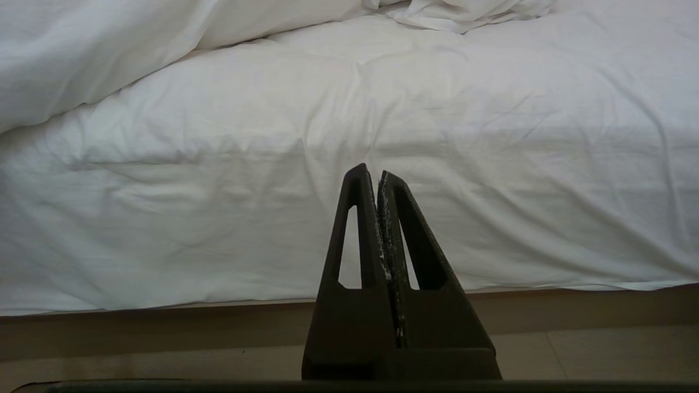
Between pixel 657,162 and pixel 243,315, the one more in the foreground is pixel 657,162.
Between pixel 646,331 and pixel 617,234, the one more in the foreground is pixel 617,234.
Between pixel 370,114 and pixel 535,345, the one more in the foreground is pixel 370,114.
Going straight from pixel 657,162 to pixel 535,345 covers 496mm.
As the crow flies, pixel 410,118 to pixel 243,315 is 580mm.
